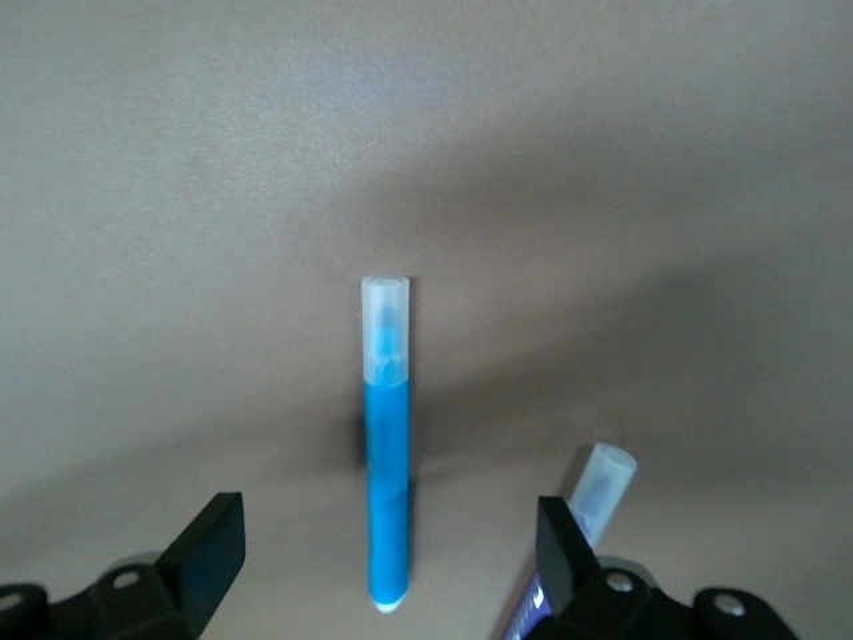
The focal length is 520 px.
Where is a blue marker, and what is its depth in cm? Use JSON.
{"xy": [383, 296], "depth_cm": 16.8}
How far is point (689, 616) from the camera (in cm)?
10.1
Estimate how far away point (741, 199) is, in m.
0.163
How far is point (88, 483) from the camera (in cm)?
20.2
